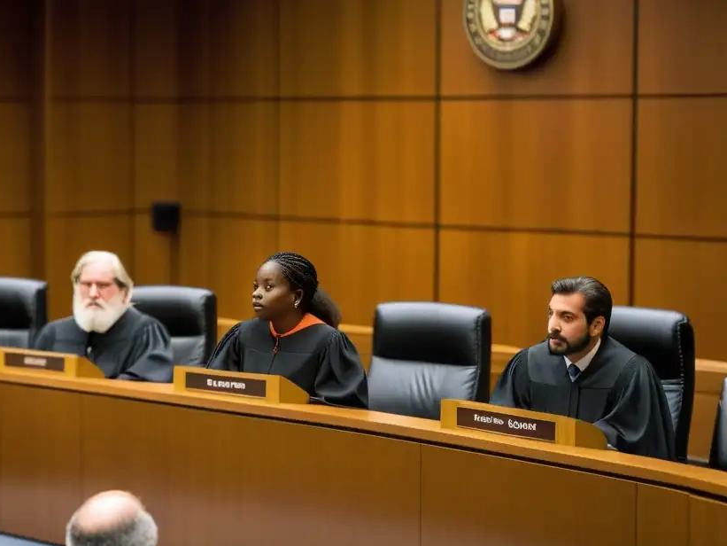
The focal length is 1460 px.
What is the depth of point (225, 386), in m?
5.168
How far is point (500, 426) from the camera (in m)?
4.453
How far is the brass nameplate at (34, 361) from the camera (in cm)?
577.3
